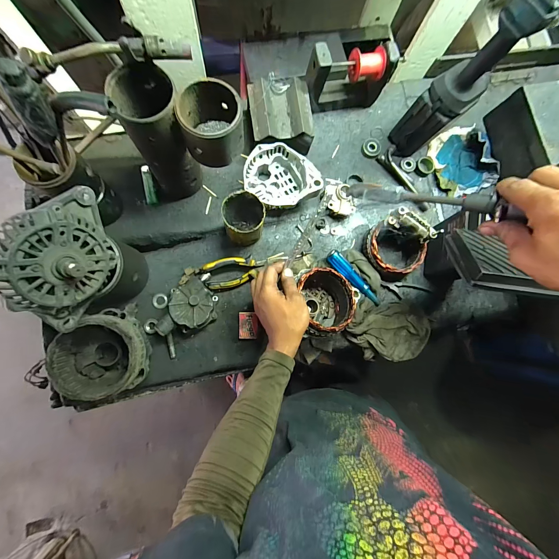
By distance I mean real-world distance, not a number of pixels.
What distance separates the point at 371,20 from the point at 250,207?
90.9cm

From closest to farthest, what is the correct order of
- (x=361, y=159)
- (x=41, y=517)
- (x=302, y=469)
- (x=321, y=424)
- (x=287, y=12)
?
(x=302, y=469)
(x=321, y=424)
(x=361, y=159)
(x=41, y=517)
(x=287, y=12)

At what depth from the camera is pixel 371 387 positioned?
1.422m

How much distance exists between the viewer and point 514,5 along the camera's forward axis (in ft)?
1.169

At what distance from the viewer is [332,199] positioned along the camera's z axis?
1.931ft

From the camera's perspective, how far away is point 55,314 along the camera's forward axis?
37.9 centimetres

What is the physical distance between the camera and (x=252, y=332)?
564 mm

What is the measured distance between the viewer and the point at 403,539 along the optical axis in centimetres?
22.0

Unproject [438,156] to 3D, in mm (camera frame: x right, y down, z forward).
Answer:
(372, -288, 663)

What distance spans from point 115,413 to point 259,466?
1.234 meters

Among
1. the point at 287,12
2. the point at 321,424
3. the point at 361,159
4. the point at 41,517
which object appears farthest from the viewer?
the point at 287,12

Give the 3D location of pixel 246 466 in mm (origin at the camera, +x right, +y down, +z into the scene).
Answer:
(-42, 239, 361)

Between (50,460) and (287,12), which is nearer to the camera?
(50,460)

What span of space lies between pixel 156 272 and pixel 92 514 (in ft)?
4.513

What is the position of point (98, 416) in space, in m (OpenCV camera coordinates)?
(-0.822, 0.621, 1.283)

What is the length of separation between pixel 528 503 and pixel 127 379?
212.0cm

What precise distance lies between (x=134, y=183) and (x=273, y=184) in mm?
290

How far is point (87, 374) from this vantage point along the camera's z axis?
500mm

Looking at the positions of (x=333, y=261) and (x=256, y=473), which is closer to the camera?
(x=256, y=473)

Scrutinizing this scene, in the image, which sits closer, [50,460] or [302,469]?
[302,469]

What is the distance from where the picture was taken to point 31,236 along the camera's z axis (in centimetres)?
33.5

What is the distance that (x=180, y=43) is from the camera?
1.191 ft

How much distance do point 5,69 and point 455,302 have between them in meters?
0.780
